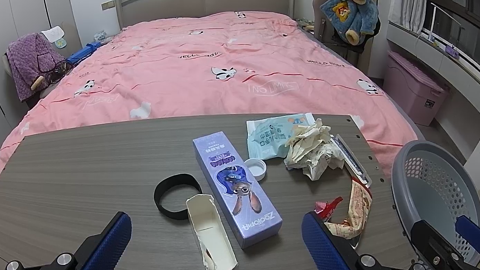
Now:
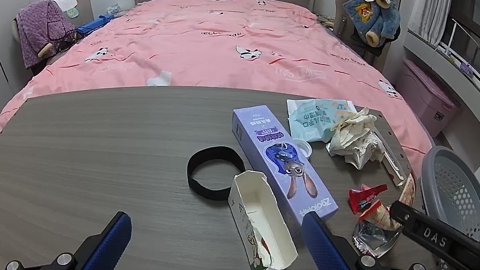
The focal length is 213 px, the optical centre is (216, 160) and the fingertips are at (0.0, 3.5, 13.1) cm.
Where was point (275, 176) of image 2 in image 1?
[223, 196]
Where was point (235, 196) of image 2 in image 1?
[189, 216]
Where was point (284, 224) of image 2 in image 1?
[227, 237]
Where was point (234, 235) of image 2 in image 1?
[193, 248]
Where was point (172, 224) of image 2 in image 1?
[145, 241]
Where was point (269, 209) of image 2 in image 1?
[220, 225]
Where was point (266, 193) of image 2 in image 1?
[216, 212]
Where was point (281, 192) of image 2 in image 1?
[228, 210]
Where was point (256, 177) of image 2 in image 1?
[205, 199]
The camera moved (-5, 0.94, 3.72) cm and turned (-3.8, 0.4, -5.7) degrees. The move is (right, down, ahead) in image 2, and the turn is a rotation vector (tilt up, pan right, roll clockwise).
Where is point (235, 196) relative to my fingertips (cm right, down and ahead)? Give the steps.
In image 1: (189, 216)
Lens distortion: small
Without the rotation = (189, 216) rotated by (3.8, -0.4, 5.7) degrees = (183, 198)
Disparity in x = 183 − 235 = -52 px
Pixels from centre = 183 − 216 = -33 px
Depth = (focal length × move right − pixels from centre × move ahead) ÷ disparity = (213 × (-5) − (-33) × 3.72) ÷ (-52) = (-1065 − (-122.76)) ÷ (-52) = -942.24 ÷ (-52) = 18.1 cm
Right of the camera = (x − centre x) × depth ÷ focal length = (235 − 216) × 18.1 ÷ 213 = 1.6 cm
Down from the camera = (y − centre y) × depth ÷ focal length = (196 − 160) × 18.1 ÷ 213 = 3.1 cm
From the fingertips = (right, down, depth) − fingertips = (1.6, 3.1, 18.1) − (0.0, 3.5, 13.1) = (1.6, -0.4, 5.0) cm
Between the fingers? no
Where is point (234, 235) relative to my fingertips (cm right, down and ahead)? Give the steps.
In image 1: (193, 248)
Lens distortion: small
Without the rotation = (193, 248) rotated by (3.8, -0.4, 5.7) degrees = (184, 229)
Disparity in x = 184 − 234 = -50 px
Pixels from centre = 184 − 216 = -32 px
Depth = (focal length × move right − pixels from centre × move ahead) ÷ disparity = (213 × (-5) − (-32) × 3.72) ÷ (-50) = (-1065 − (-119.04)) ÷ (-50) = -945.96 ÷ (-50) = 18.9 cm
Right of the camera ≈ 1.7 cm
Down from the camera ≈ 7.0 cm
From the fingertips = (right, down, depth) − fingertips = (1.7, 7.0, 18.9) − (0.0, 3.5, 13.1) = (1.7, 3.5, 5.8) cm
Between the fingers? no
